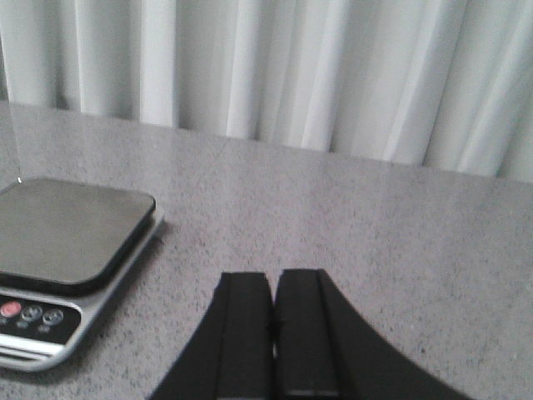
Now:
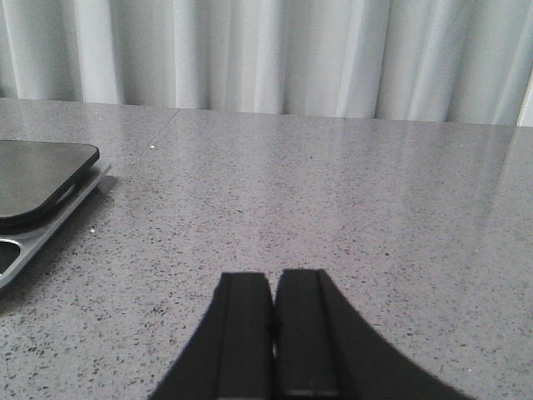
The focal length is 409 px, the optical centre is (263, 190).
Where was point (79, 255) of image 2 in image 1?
[130, 317]
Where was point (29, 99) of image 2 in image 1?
[91, 114]
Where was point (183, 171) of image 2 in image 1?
[229, 220]
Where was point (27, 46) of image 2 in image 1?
[95, 65]
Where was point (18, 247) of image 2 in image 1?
[79, 314]
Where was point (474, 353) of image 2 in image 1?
out of view
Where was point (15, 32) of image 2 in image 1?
[84, 52]
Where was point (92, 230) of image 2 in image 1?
[143, 287]
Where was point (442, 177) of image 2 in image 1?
[487, 254]
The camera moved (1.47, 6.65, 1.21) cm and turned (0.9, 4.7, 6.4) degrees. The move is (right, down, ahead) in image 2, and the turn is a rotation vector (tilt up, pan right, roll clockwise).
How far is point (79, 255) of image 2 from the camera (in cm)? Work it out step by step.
Match in image 1: (130, 317)
Lens distortion: small
Corrected for the turn = (130, 317) rotated by (-0.9, -4.7, -6.4) degrees = (107, 344)
Disparity in y = 344 − 255 = 89 px
Pixels from centre = 344 − 190 = 154 px
Depth = (focal length × move down − pixels from centre × move ahead) ÷ disparity = (409 × 6.65 − 154 × 1.21) ÷ 89 = (2719.85 − 186.34) ÷ 89 = 2533.51 ÷ 89 = 28.5 cm
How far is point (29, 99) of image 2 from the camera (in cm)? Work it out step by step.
Match in image 1: (91, 114)
Lens distortion: small
Corrected for the turn = (91, 114) rotated by (-0.9, -4.7, -6.4) degrees = (43, 140)
Disparity in y = 140 − 99 = 41 px
Pixels from centre = 140 − 190 = -50 px
Depth = (focal length × move down − pixels from centre × move ahead) ÷ disparity = (409 × 6.65 − (-50) × 1.21) ÷ 41 = (2719.85 − (-60.5)) ÷ 41 = 2780.35 ÷ 41 = 67.8 cm
